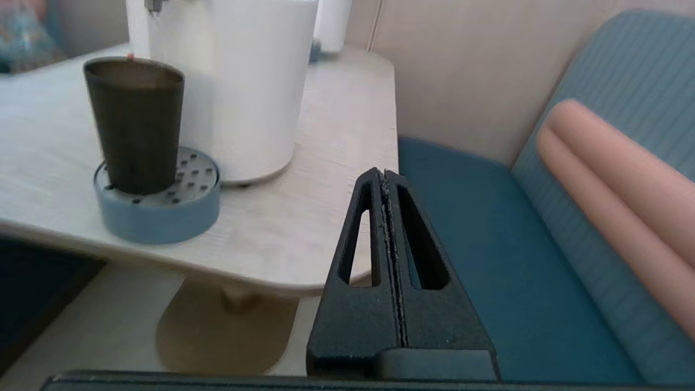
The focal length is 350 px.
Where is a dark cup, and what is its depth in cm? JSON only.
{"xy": [136, 86], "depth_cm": 31.1}
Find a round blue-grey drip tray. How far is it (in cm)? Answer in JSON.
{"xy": [167, 216], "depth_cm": 34.2}
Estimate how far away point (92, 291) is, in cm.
107.1
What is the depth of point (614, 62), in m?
1.060
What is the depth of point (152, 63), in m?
0.323
